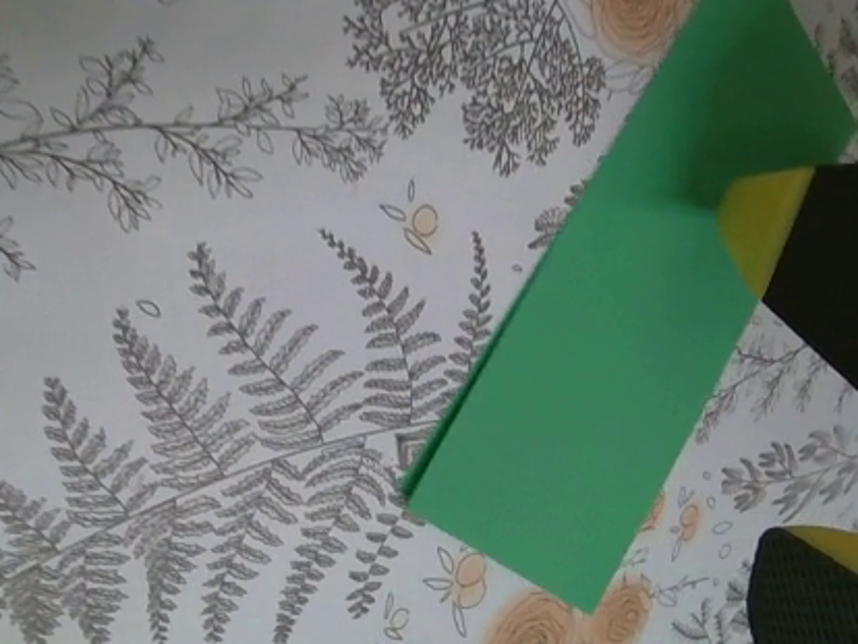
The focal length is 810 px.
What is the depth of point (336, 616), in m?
0.199
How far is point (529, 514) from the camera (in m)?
0.230
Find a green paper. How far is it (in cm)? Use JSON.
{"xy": [546, 466], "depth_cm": 23.0}
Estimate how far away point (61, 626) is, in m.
0.161
